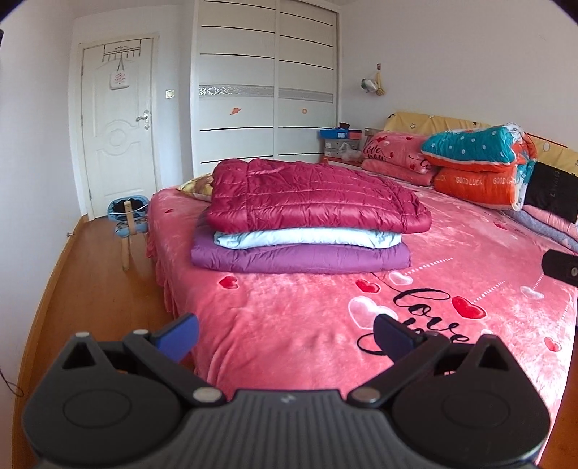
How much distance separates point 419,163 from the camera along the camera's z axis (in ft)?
4.69

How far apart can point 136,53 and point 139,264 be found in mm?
2024

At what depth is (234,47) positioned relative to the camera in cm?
177.2

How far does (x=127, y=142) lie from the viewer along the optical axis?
205.2cm

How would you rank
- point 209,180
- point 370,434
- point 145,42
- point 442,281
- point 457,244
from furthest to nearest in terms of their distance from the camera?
1. point 145,42
2. point 209,180
3. point 457,244
4. point 442,281
5. point 370,434

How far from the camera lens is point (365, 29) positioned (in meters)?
1.84

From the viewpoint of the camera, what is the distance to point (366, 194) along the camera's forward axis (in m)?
0.56

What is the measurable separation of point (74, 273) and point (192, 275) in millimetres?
1400

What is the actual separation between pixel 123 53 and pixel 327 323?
2.81m

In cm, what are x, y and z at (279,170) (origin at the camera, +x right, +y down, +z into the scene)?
(-2.0, -18.9, 59.9)

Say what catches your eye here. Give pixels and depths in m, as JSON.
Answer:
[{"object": "pink bed", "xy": [289, 318], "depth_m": 0.437}, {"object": "white door", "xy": [116, 126], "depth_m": 1.928}, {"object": "small stool", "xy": [128, 224], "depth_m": 1.239}, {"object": "wardrobe", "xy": [267, 83], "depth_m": 2.065}, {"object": "crimson quilted coat", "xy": [311, 195], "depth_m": 0.530}]

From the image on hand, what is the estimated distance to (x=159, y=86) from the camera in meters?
1.96

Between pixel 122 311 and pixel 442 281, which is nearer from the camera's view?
pixel 442 281

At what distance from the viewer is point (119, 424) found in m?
0.04

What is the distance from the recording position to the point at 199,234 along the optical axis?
56.0 centimetres

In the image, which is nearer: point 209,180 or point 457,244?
point 457,244

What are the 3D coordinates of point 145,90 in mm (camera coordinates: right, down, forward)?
(-1329, -1520, 1915)

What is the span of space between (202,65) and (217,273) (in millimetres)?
2061
